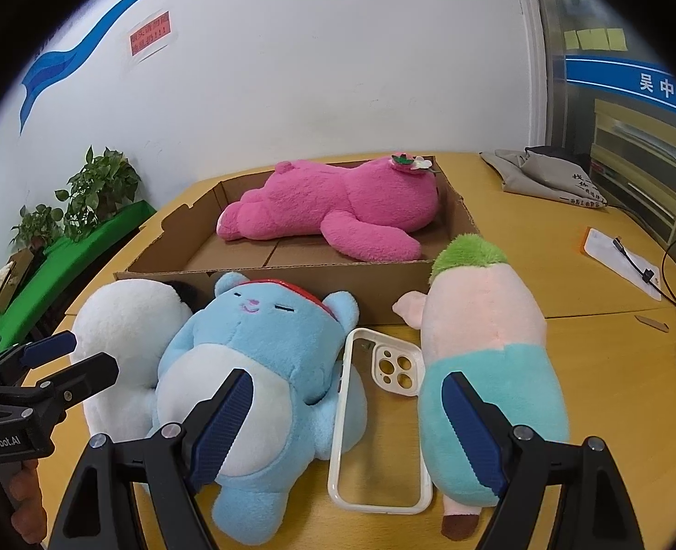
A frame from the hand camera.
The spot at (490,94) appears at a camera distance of 71.8 cm.
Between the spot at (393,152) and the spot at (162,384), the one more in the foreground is the spot at (162,384).
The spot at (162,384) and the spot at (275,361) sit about 8.9 cm from each other.
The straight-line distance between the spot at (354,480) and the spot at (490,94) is 107.1 cm.
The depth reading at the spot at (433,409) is 13.2 cm.
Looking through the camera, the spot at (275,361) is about 17.3 cm away.
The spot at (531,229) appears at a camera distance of 40.8 cm.
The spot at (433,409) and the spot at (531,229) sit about 42.7 cm from each other.
